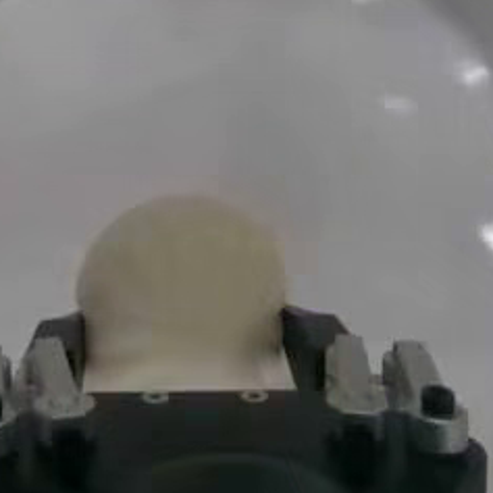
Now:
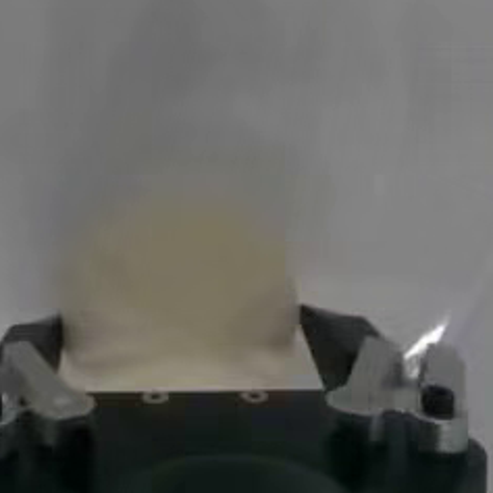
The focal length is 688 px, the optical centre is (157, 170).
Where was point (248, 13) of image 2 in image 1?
[329, 255]
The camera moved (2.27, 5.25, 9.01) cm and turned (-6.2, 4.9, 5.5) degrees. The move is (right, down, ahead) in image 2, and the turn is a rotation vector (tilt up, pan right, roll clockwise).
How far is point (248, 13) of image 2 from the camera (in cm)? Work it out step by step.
Same point in image 1: (329, 255)
Lens distortion: small
With the camera's turn undone = (329, 255) rotated by (6.2, -4.9, -5.5) degrees = (270, 166)
Disparity in y = 166 − 13 = 153 px
Pixels from centre = 166 − 170 = -4 px
Depth = (focal length × move down − pixels from centre × move ahead) / disparity = (688 × 5.25 − (-4) × 9.01) / 153 = (3612 − (-36.04)) / 153 = 3648.04 / 153 = 23.8 cm
